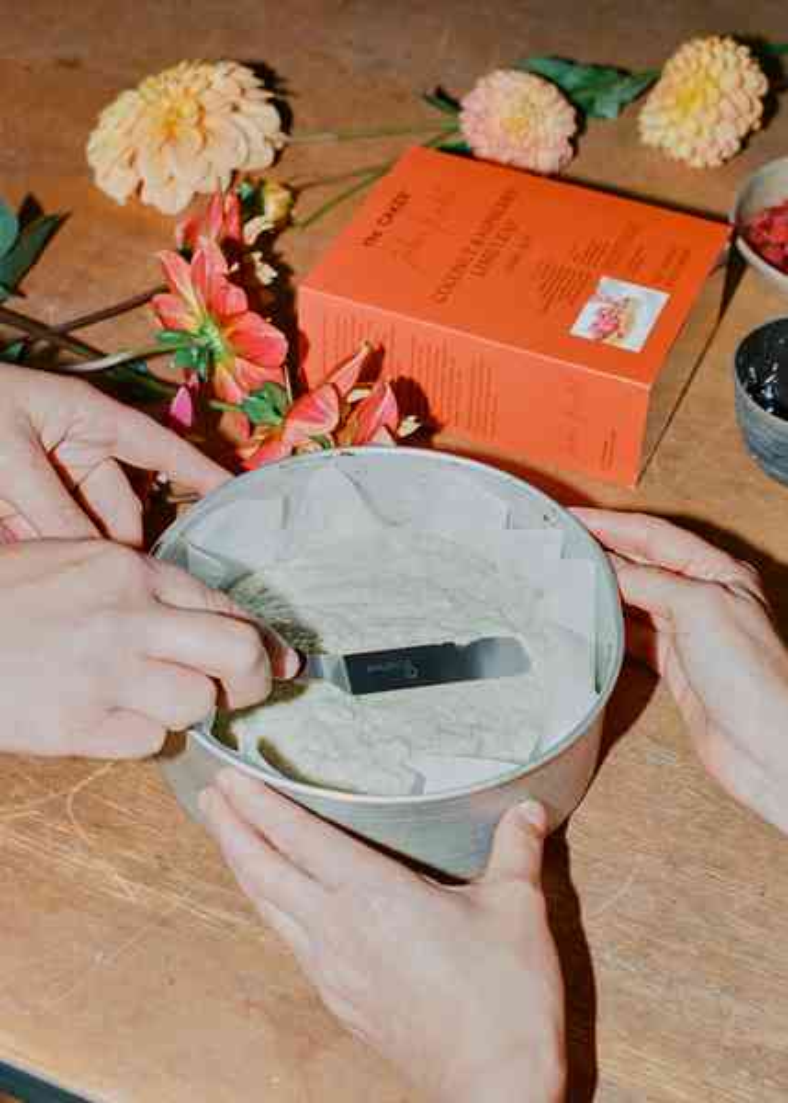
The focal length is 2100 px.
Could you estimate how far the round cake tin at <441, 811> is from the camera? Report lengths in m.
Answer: roughly 0.814 m
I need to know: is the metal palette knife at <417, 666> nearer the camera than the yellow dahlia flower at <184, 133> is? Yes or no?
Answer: yes
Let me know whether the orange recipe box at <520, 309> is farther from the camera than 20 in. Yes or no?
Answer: yes
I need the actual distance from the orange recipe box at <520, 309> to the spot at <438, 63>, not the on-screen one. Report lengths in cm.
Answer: roughly 38.9 cm
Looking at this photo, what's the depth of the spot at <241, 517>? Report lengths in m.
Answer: roughly 0.930 m
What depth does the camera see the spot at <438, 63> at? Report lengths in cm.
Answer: roughly 139.1 cm
